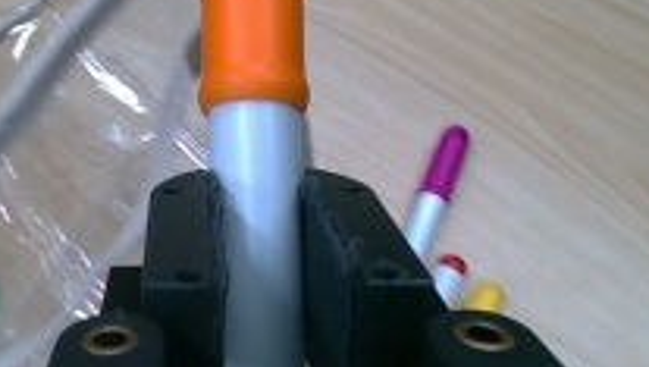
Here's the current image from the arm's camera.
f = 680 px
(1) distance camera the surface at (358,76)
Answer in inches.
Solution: 16.1 in
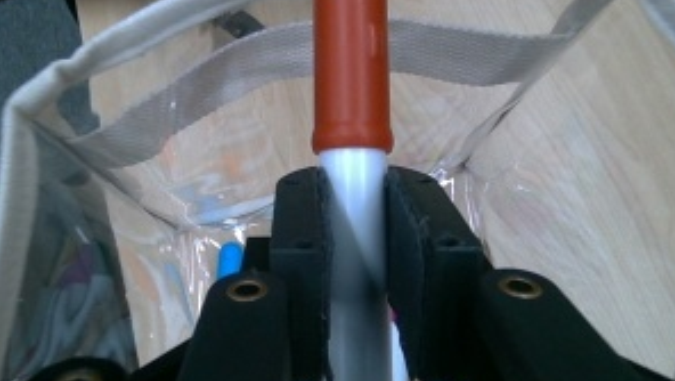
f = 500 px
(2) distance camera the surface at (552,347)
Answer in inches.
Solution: 2.5 in
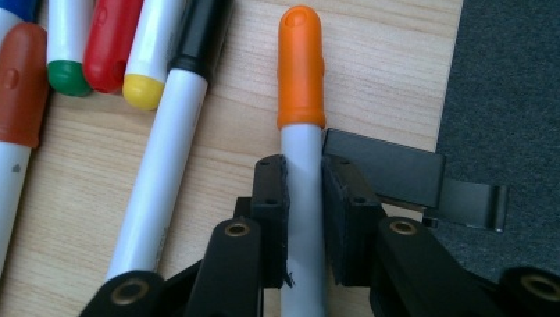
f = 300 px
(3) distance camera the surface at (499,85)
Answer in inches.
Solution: 32.3 in
